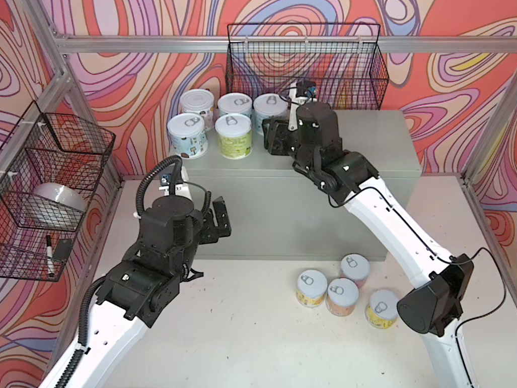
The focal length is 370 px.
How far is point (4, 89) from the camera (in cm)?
76.3
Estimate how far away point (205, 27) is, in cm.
91.6
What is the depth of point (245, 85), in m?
1.038
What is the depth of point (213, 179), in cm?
80.1
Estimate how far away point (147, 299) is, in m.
0.466
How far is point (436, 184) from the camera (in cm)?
126.1
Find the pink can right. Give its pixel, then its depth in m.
(353, 266), 0.953 m
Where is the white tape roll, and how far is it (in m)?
(53, 203), 0.707 m
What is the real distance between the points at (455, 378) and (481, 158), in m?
0.832
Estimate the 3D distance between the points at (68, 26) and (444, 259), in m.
0.972
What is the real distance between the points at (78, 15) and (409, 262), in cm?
91.6
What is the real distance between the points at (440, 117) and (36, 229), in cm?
111.3
